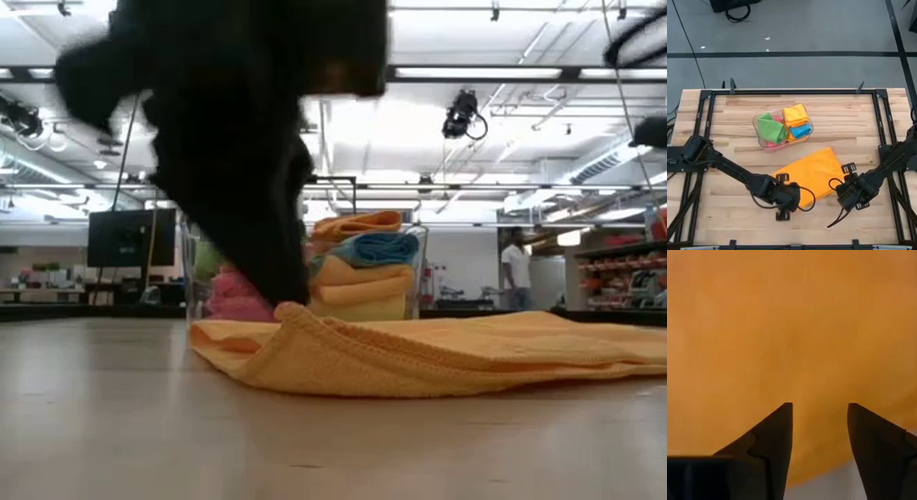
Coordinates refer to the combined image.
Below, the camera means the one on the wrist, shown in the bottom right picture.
Along the camera's viewing axis, the orange towel at 789,341 is 5.2in out.
Relative to the camera, pixel 782,330 sits at a depth of 5.2in.
Pixel 818,399 appears at a camera distance of 5.1in.
Seen from the camera, pixel 862,459 lies at a depth of 3.4in.
